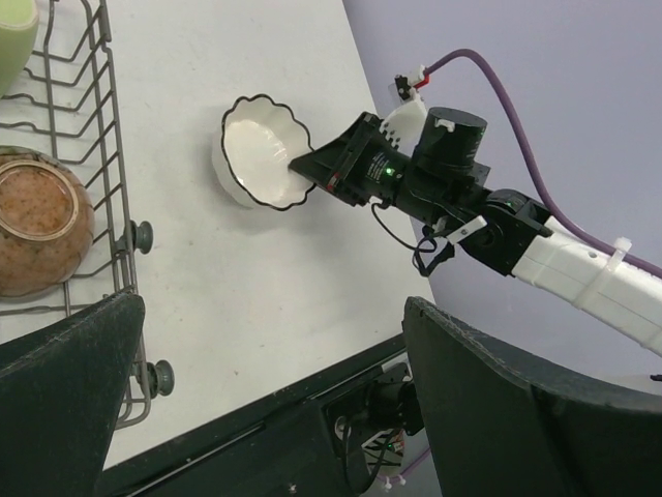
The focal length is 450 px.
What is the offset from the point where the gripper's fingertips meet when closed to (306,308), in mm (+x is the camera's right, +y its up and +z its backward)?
(-14, -62, -461)

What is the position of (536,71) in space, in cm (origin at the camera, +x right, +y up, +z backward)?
(32.5, 28.1, -74.7)

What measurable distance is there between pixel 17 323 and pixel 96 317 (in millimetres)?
319

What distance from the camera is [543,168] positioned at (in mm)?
758

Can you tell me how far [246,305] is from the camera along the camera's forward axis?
535 mm

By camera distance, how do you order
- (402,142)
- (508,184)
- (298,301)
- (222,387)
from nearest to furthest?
1. (222,387)
2. (402,142)
3. (298,301)
4. (508,184)

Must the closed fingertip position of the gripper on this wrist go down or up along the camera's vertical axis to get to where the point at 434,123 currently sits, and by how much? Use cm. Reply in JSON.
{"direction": "up", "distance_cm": 13.6}

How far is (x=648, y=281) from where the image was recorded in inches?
15.72

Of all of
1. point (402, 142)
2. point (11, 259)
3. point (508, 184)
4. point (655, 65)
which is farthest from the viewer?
point (508, 184)

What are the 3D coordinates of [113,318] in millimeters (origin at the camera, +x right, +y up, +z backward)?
(-62, -20, -121)

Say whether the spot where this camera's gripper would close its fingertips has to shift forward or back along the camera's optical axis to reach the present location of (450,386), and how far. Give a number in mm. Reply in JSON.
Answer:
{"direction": "back", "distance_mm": 39}

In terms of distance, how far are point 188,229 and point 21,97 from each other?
208 mm

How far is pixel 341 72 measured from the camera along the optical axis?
830mm

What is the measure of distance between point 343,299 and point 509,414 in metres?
0.589

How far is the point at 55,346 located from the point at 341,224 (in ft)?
2.062

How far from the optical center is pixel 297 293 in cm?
60.3

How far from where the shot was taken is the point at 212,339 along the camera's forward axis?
1.602ft

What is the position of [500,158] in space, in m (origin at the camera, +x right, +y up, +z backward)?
(0.288, 0.154, -0.802)

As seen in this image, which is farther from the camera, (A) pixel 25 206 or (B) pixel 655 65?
(B) pixel 655 65

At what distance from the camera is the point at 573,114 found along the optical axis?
2.375ft

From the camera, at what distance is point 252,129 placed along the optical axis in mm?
571

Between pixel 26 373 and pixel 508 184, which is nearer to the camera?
pixel 26 373

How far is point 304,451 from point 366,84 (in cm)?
66.7

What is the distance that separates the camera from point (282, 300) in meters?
0.580

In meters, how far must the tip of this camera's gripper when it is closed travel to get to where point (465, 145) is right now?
0.338

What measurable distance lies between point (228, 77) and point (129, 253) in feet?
1.174

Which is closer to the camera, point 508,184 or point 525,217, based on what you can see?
point 525,217
